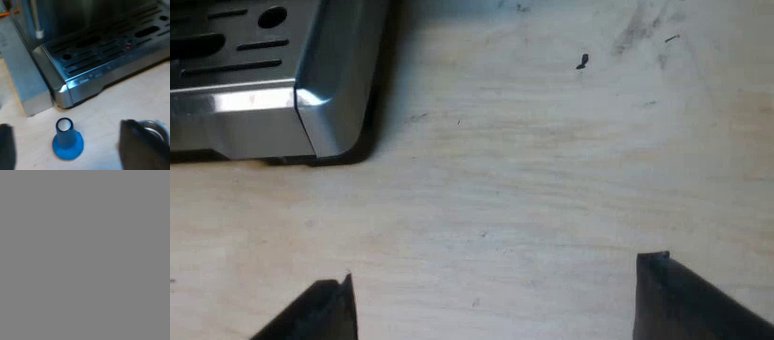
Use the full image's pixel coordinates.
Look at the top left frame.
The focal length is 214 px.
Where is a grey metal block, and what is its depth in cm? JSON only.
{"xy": [21, 77], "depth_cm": 38.8}
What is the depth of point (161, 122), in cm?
35.8
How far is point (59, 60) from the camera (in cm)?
39.9
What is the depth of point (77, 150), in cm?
32.6
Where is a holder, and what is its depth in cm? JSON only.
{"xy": [156, 130], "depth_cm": 32.2}
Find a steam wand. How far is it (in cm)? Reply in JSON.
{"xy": [35, 21], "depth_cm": 38.9}
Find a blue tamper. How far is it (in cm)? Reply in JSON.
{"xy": [67, 139], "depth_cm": 30.4}
